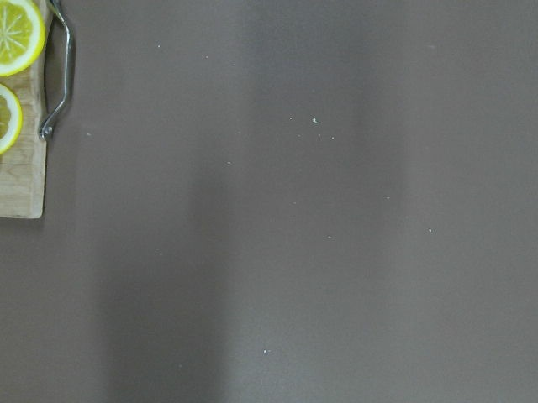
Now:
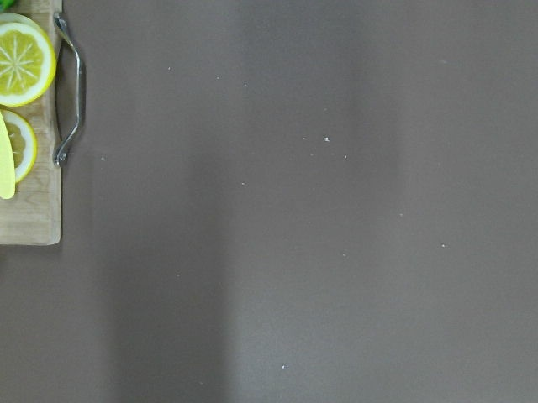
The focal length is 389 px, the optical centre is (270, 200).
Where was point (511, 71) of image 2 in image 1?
[499, 59]
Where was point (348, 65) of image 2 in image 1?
[337, 48]
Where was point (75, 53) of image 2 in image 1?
[65, 28]
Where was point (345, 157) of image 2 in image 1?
[332, 139]
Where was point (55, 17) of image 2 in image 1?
out of view
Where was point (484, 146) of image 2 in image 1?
[471, 132]
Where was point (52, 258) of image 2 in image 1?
[33, 233]
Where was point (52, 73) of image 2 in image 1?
[41, 45]
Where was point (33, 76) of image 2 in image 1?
[21, 47]
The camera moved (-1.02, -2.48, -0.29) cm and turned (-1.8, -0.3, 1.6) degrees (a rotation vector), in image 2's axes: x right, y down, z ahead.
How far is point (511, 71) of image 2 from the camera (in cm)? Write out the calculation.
In image 1: (499, 59)
Lens distortion: small
Without the rotation = (499, 59) rotated by (1.8, 0.3, -1.6) degrees = (500, 38)
Disparity in y = 38 - 71 = -33 px
Pixels from centre = 38 - 200 = -162 px
Depth = (focal length × move down - pixels from centre × move ahead) / disparity = (389 × (-2.48) - (-162) × (-0.29)) / (-33) = (-964.72 - 46.98) / (-33) = -1011.7 / (-33) = 30.7 cm
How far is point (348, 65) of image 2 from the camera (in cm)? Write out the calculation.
In image 1: (337, 48)
Lens distortion: small
Without the rotation = (337, 48) rotated by (1.8, 0.3, -1.6) degrees = (335, 32)
Disparity in y = 32 - 65 = -33 px
Pixels from centre = 32 - 200 = -168 px
Depth = (focal length × move down - pixels from centre × move ahead) / disparity = (389 × (-2.48) - (-168) × (-0.29)) / (-33) = (-964.72 - 48.72) / (-33) = -1013.44 / (-33) = 30.7 cm
